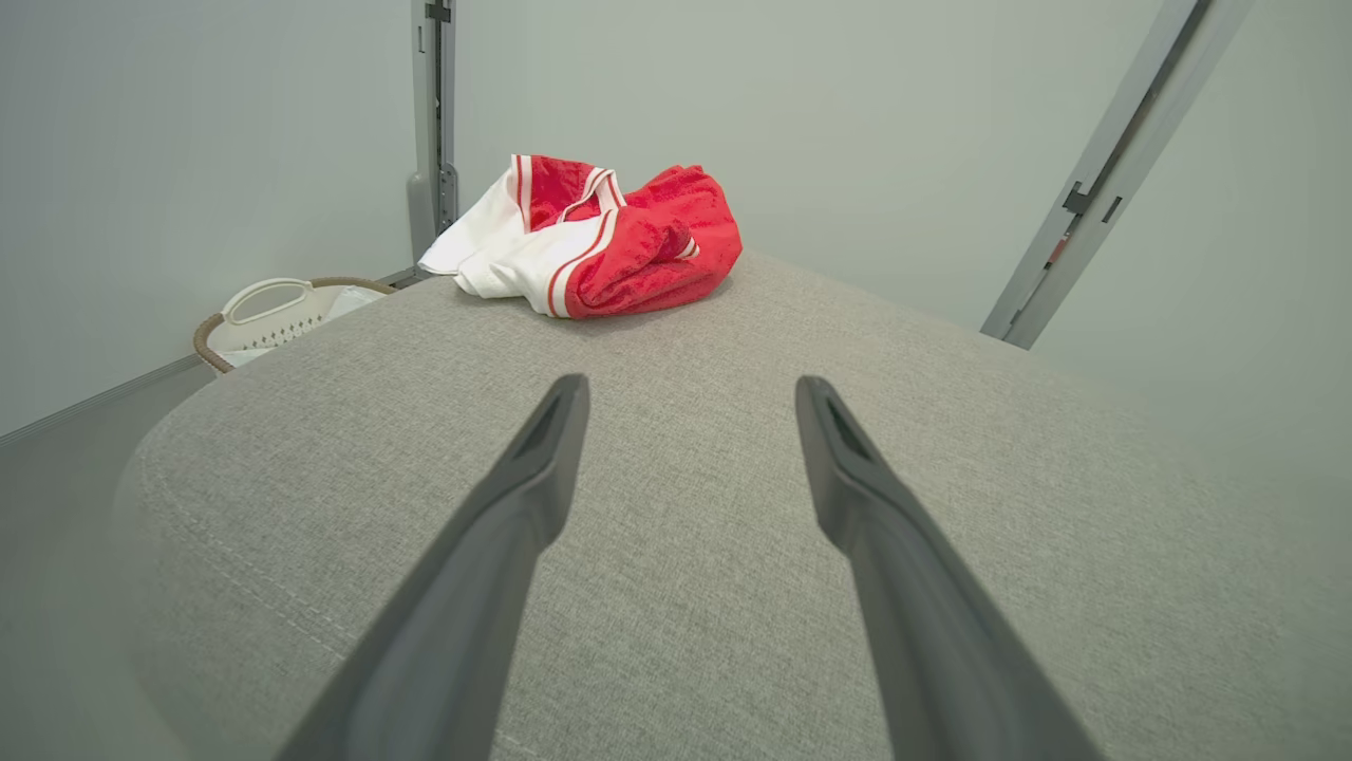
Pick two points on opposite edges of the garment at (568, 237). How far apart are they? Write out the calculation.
True span ≈ 24.8 cm
Edges: (447, 230), (741, 249)
Apparent span = √((741 − 447)² + (249 − 230)²) = 295 px
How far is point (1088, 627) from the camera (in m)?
0.220
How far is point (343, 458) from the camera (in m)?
0.235
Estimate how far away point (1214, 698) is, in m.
0.201
